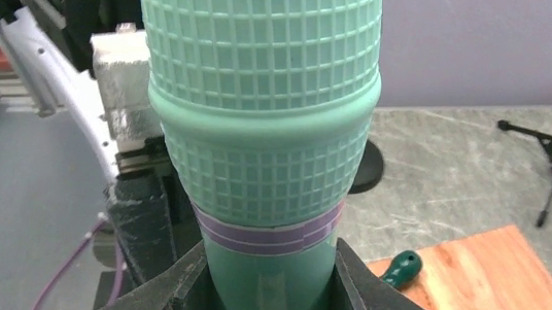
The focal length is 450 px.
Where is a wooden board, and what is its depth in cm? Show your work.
Location: (485, 280)
Edges: (409, 284), (546, 271)
Size in pixels = sqrt((546 - 409)^2 + (284 - 271)^2) = 138 px
True size ≈ 17.8 cm
Depth = focal length * true size / size in pixels = 450 * 17.8 / 138 = 58.0 cm
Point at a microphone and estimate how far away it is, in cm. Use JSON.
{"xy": [264, 25], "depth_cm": 6.2}
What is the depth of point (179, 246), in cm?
20.2
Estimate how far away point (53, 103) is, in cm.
73.9
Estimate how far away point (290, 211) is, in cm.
8.4
